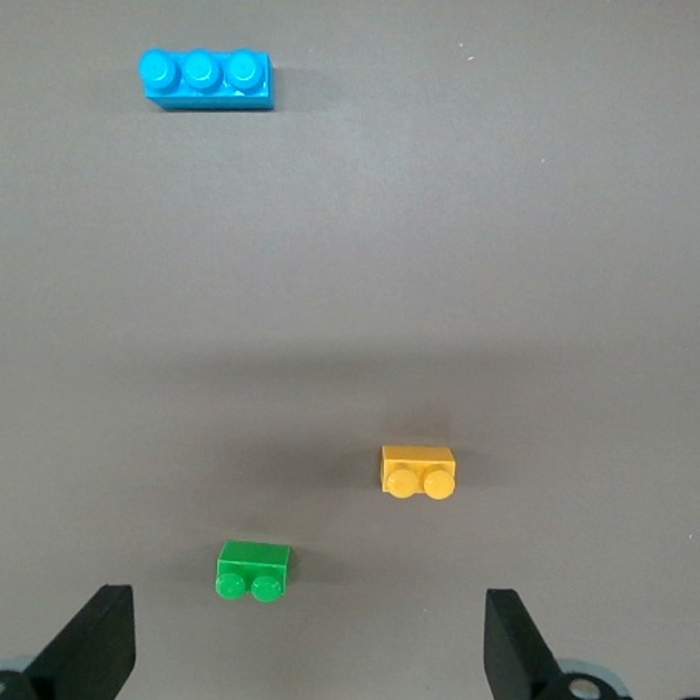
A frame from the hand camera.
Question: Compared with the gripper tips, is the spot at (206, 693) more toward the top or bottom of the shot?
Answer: The spot at (206, 693) is nearer the bottom of the shot than the gripper tips.

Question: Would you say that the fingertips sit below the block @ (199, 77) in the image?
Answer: Yes.

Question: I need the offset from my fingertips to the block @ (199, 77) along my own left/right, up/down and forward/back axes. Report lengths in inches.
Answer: Estimate: 4.0 inches left, 10.2 inches up and 11.9 inches forward.

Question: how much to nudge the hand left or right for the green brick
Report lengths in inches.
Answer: Maybe 3.2 inches left.

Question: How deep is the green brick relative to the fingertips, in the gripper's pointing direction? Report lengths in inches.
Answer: About 14.4 inches, forward only.

